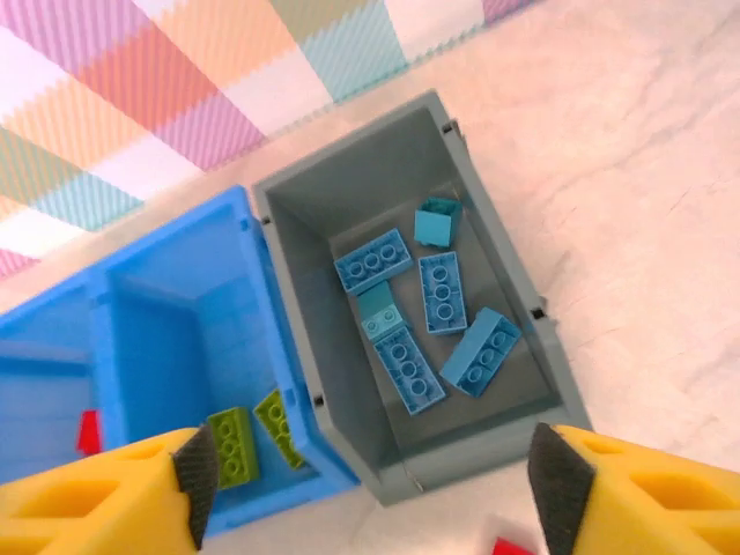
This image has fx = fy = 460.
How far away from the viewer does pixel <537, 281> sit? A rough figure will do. 372mm
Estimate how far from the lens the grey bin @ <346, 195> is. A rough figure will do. 382mm
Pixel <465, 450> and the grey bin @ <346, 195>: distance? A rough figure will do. 217mm
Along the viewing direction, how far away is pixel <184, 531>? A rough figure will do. 79mm
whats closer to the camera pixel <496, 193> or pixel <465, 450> pixel <465, 450>
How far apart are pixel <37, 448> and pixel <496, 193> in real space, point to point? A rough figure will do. 484mm
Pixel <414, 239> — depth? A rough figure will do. 413mm
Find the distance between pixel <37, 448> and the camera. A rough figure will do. 421mm
